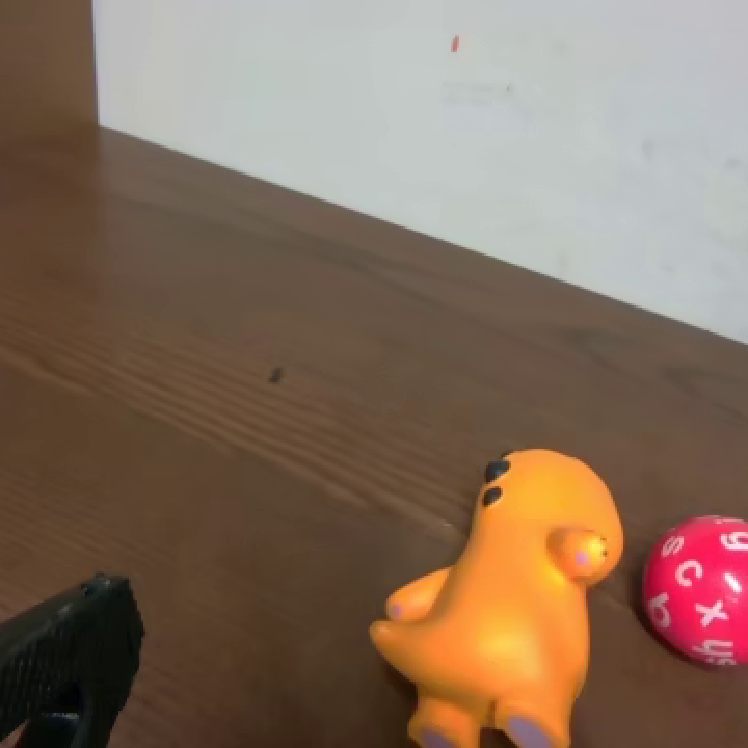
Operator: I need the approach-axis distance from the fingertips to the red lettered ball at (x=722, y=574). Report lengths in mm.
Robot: 146 millimetres
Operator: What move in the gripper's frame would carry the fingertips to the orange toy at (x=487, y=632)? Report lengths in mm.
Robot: 13 millimetres to the right, then 101 millimetres down, then 91 millimetres forward
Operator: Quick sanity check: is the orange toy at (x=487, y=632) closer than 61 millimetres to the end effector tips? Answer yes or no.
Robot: no
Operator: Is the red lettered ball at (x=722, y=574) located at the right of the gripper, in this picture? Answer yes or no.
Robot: yes
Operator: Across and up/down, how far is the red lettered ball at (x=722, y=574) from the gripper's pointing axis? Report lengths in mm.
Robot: 115 millimetres to the right, then 127 millimetres down
